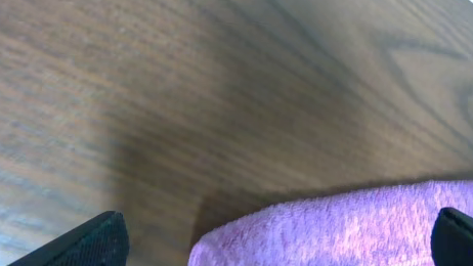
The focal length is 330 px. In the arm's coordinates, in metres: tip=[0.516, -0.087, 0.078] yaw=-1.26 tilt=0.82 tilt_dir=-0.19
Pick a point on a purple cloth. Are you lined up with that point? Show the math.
Purple cloth: pixel (345, 241)
Going straight down, the gripper lands at: (195, 209)
Offset right in the picture ≈ 0.093 m
Offset up in the picture ≈ -0.019 m
Picture right, in the arm's axes = (cos(yaw), sin(yaw)) = (cos(-1.26), sin(-1.26)) = (0.306, -0.952)
Picture up, in the arm's axes = (-sin(yaw), cos(yaw)) = (0.952, 0.306)
Move = offset right × picture right + offset up × picture up = 0.093 × (0.306, -0.952) + (-0.019) × (0.952, 0.306) = (0.010, -0.094) m
Target = tip + move = (0.516, -0.087) + (0.010, -0.094) = (0.526, -0.181) m
Length of the move = √(0.010² + (-0.094)²) = 0.095 m
Lined up (within 0.02 m)? 0.095 ≥ 0.02, so no
